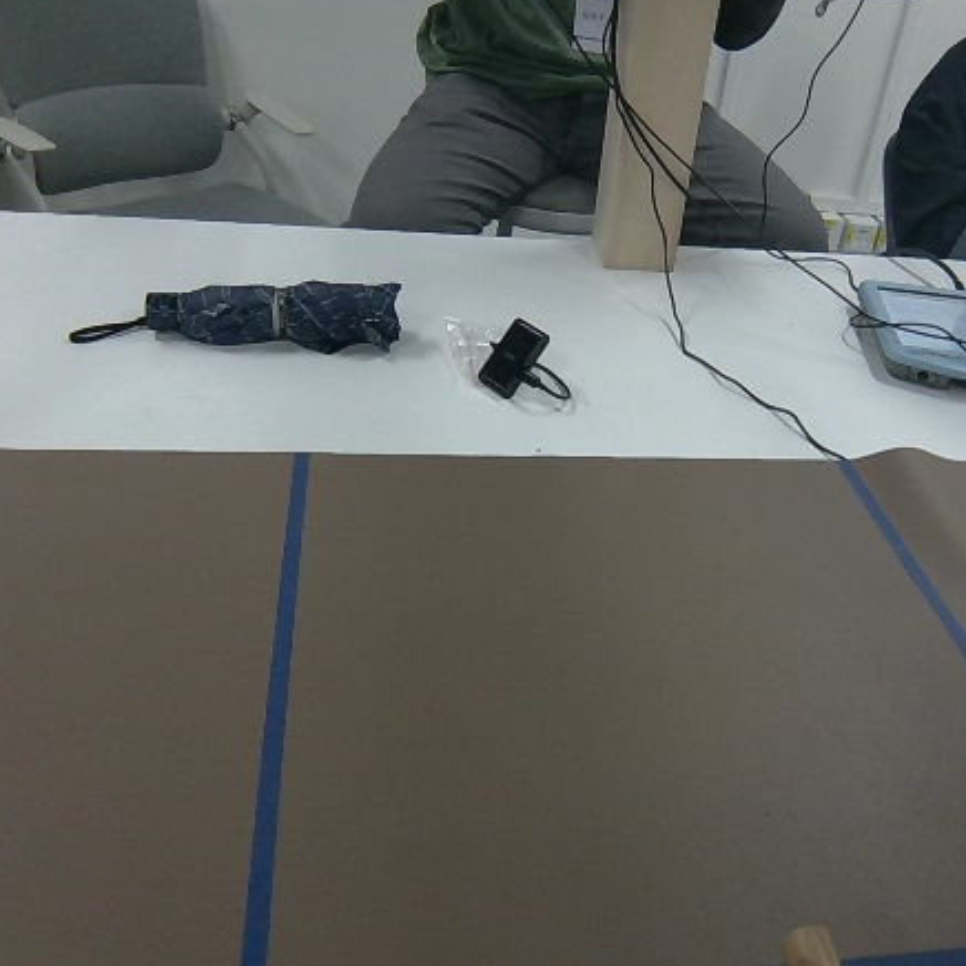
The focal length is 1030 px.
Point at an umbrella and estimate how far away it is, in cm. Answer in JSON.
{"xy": [315, 315], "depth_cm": 102.6}
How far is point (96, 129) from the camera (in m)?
2.010
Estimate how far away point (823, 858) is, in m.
0.490
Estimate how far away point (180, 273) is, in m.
1.143
